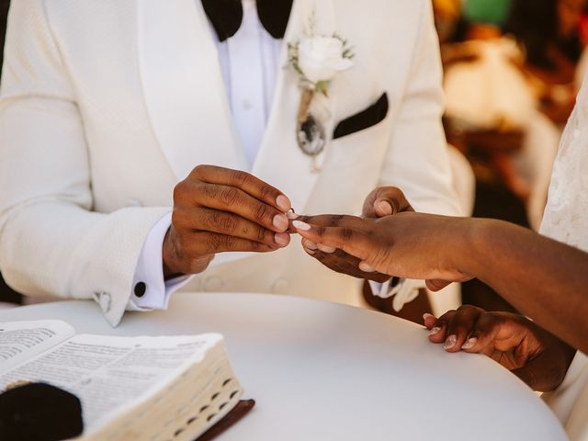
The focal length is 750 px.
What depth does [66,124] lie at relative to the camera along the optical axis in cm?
139

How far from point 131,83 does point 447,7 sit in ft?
12.5

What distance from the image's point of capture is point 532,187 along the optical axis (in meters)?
4.00

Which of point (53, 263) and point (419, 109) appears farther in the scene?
point (419, 109)

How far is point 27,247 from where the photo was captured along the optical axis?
4.32 ft

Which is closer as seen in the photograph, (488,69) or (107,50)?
(107,50)

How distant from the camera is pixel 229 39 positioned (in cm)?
146

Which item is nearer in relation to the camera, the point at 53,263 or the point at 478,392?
the point at 478,392

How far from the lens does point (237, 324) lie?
3.72 ft

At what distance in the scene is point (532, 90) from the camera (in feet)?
15.2

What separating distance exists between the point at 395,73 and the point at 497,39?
11.2ft

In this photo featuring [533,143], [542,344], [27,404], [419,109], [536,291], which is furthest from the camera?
[533,143]

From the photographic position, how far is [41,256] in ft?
4.25

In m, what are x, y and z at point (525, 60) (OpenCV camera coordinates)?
(1.65, -1.14, 5.33)

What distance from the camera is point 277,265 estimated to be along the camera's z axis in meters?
1.52

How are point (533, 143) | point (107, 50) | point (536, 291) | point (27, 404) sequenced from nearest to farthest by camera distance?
point (27, 404) < point (536, 291) < point (107, 50) < point (533, 143)

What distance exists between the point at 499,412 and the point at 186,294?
1.90 feet

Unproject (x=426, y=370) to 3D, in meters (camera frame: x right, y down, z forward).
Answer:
(0.18, 0.20, 0.99)

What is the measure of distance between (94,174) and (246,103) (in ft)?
1.07

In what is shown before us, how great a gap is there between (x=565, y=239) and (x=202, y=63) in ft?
2.26

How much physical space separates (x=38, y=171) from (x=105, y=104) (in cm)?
17

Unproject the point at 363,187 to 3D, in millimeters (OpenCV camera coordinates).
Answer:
(145, -68, 1567)

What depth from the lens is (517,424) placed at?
86 cm
